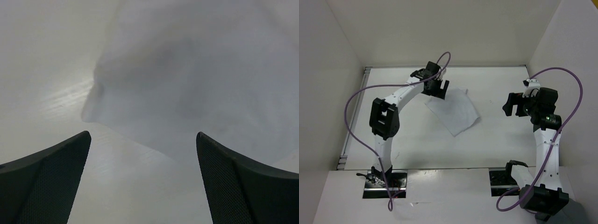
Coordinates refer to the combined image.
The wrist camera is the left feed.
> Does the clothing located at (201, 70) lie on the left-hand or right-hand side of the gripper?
My answer: right.
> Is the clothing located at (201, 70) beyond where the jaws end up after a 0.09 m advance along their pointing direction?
yes
